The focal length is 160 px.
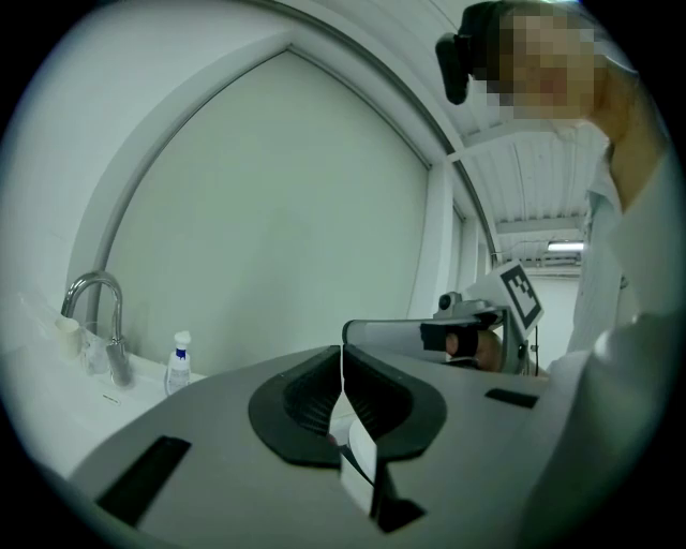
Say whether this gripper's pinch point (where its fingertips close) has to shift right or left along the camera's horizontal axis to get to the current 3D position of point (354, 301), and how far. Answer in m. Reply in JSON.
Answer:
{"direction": "right", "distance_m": 0.054}

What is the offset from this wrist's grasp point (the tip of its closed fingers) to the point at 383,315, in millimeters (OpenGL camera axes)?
(225, -189, -749)

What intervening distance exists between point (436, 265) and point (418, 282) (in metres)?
0.165

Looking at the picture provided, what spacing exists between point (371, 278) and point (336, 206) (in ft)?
1.270

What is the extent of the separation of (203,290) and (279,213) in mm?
370

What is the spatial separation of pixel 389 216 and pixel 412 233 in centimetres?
24.3

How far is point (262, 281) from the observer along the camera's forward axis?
528 millimetres

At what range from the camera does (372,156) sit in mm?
828

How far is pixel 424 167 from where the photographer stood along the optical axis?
1.188m

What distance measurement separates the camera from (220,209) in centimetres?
44.6

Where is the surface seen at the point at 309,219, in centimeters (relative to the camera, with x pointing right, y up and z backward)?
(-12.7, 21.2, -62.5)

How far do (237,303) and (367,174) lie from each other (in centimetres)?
86.7

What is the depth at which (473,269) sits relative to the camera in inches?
58.25

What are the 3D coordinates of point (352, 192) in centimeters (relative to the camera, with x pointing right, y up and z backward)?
(5.5, 39.0, -74.4)

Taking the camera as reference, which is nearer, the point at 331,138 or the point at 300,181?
the point at 300,181

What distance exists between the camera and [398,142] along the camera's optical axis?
98.9 centimetres

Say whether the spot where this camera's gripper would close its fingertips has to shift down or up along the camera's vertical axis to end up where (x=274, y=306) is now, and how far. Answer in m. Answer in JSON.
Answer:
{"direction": "down", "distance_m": 0.070}

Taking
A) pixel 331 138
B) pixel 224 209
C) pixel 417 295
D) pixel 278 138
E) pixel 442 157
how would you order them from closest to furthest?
pixel 224 209 → pixel 278 138 → pixel 331 138 → pixel 417 295 → pixel 442 157

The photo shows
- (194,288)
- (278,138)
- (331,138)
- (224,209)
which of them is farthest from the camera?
(331,138)

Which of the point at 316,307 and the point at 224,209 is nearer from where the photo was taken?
the point at 224,209

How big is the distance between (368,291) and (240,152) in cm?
81.5

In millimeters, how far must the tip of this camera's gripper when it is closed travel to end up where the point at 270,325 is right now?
523

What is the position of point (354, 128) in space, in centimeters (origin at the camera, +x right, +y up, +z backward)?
(7.8, 84.1, -75.9)

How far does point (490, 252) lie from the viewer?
2.254m

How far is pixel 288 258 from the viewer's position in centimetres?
58.2

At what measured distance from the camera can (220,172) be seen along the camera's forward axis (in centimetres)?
43.3

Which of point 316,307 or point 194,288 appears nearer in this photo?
point 194,288
